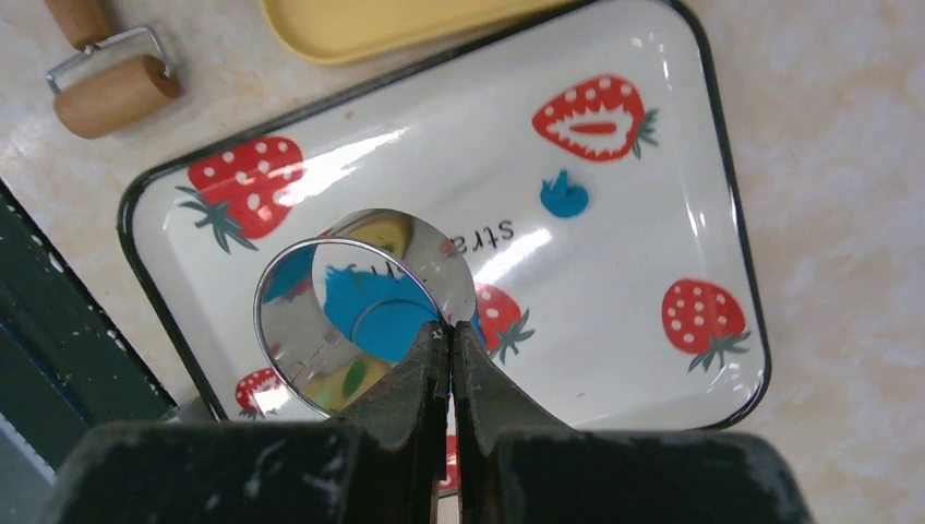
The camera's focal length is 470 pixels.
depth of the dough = 30 cm.
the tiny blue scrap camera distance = 28 cm.
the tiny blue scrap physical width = 3 cm.
